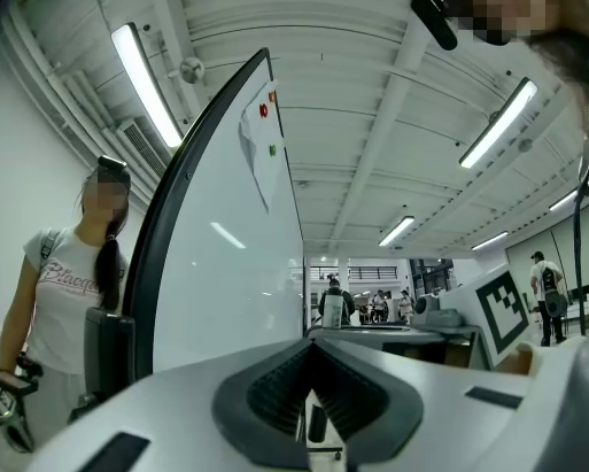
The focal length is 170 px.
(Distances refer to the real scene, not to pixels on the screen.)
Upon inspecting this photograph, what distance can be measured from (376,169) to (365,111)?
0.743 m

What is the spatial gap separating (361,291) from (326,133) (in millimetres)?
2826

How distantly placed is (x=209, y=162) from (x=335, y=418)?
233mm

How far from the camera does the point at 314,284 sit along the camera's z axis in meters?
3.225

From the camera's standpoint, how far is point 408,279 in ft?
10.205

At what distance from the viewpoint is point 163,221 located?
11.0 centimetres

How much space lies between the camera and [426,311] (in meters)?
0.132

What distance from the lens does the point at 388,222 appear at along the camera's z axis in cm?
285.5

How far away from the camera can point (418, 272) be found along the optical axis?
10.828 feet

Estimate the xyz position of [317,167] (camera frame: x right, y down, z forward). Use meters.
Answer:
(0.265, -0.837, 2.038)

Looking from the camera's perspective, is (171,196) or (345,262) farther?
(345,262)

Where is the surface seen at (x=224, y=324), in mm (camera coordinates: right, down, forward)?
(-85, 102, 183)

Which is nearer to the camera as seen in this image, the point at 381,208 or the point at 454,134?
the point at 454,134

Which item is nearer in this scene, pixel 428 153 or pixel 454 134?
pixel 454 134

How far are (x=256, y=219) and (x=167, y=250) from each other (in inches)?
8.13

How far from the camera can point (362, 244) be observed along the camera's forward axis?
10.737 feet

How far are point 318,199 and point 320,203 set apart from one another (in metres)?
0.119

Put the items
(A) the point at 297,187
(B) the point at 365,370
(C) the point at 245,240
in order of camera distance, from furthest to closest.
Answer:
(A) the point at 297,187 > (C) the point at 245,240 > (B) the point at 365,370

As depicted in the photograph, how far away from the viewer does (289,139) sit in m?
1.718

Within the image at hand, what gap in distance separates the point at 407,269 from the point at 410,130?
2.805m

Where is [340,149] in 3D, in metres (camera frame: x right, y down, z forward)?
(0.481, -0.951, 1.778)

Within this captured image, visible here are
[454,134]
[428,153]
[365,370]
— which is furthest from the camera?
[428,153]

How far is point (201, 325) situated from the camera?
14.3 cm
